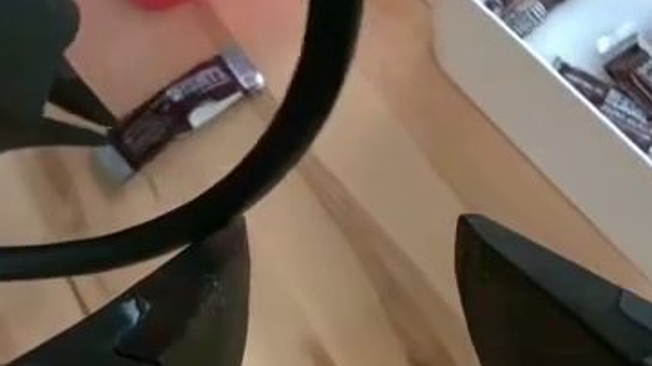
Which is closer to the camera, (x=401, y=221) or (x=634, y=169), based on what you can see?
(x=634, y=169)

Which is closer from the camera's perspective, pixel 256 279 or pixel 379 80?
pixel 256 279

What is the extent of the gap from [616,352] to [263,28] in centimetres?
27.6

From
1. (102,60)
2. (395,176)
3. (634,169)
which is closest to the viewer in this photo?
(634,169)

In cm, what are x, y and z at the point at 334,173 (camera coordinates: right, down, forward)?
(0.4, -0.5, 28.6)

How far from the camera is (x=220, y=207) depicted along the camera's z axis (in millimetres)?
96

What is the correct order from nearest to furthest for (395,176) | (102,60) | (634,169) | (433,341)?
(634,169) < (433,341) < (395,176) < (102,60)

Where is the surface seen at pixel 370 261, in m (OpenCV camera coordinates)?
(0.020, 0.036, 0.273)

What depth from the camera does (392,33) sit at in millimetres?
307

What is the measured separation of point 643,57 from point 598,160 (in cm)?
9.3

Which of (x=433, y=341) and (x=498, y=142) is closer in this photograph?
(x=433, y=341)

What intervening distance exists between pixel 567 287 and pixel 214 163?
0.757ft

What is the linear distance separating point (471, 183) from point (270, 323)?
0.113 metres

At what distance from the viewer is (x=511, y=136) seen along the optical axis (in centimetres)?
27.9

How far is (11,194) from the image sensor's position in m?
0.292

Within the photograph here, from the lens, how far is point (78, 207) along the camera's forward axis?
0.946 feet

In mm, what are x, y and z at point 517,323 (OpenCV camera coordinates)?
(27, 20, 85)

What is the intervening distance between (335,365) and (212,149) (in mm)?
118

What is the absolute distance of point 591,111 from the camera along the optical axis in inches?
7.97

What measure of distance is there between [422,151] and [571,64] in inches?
3.33

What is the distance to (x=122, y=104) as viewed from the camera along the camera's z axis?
11.97 inches

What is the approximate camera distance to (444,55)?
280mm

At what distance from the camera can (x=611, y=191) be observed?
0.232 metres
